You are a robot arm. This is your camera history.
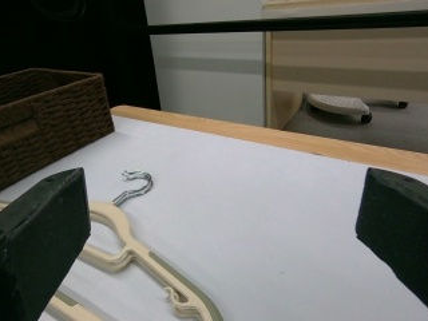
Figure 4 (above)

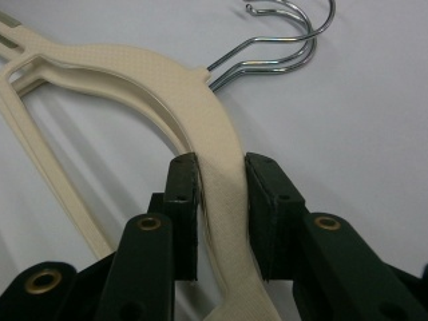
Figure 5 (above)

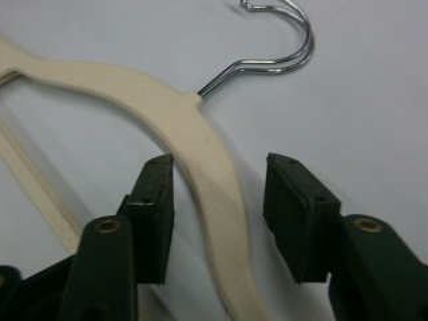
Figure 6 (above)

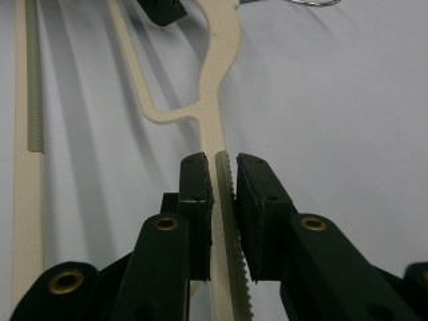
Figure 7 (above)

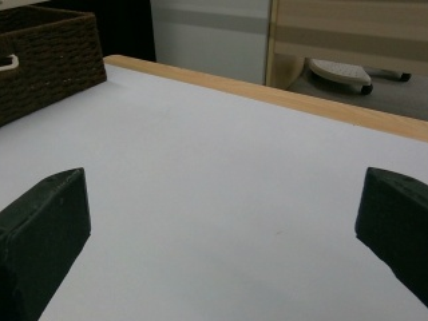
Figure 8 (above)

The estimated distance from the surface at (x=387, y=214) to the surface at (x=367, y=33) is 5 feet.
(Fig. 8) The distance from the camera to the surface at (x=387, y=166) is 1 foot.
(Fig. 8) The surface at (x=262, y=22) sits 5 feet from the camera.
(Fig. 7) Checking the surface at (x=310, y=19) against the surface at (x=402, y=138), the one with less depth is the surface at (x=402, y=138).
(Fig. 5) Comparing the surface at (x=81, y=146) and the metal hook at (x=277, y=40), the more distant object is the metal hook at (x=277, y=40).
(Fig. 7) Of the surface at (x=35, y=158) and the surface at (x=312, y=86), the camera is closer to the surface at (x=35, y=158).
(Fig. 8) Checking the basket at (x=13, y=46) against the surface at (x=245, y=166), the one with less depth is the surface at (x=245, y=166).
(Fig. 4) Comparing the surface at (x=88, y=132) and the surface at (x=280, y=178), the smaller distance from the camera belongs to the surface at (x=280, y=178).
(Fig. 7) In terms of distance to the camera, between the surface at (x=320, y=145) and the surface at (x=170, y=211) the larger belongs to the surface at (x=320, y=145).
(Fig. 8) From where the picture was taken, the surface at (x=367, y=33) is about 4 feet away.
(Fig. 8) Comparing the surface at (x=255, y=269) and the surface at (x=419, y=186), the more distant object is the surface at (x=255, y=269).
